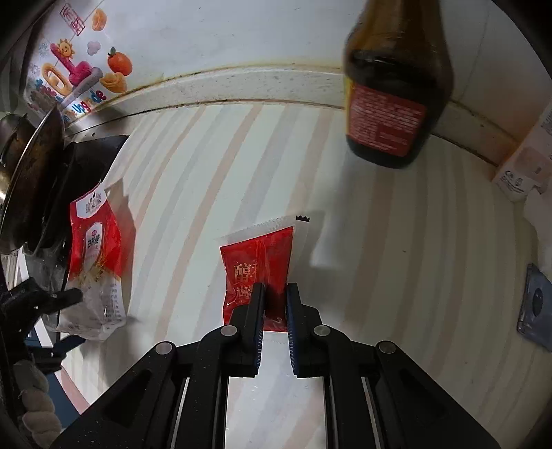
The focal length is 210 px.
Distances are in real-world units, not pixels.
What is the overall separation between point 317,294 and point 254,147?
0.153 m

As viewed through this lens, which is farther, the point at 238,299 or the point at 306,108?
the point at 306,108

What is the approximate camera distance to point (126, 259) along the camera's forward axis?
0.638ft

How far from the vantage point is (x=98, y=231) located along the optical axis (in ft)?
0.620

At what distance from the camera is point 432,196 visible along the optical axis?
151 millimetres

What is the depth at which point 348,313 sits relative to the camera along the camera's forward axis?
5.49 inches

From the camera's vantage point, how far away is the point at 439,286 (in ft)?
0.421

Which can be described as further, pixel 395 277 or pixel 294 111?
pixel 294 111

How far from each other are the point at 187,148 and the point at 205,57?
12.2 centimetres

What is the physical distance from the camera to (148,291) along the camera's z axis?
176 millimetres

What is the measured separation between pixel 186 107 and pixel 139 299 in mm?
273

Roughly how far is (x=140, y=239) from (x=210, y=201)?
9.3 centimetres

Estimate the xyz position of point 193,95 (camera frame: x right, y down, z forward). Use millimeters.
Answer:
(-115, -197, 240)

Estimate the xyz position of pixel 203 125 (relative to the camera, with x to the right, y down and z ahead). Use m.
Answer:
(-0.092, -0.139, 0.237)

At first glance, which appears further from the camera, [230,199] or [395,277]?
[230,199]

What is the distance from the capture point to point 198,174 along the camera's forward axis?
8.23 inches

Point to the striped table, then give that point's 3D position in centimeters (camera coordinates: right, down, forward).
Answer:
(397,242), at (9.7, 0.7, 14.7)

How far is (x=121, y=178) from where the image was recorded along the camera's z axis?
9.64 inches
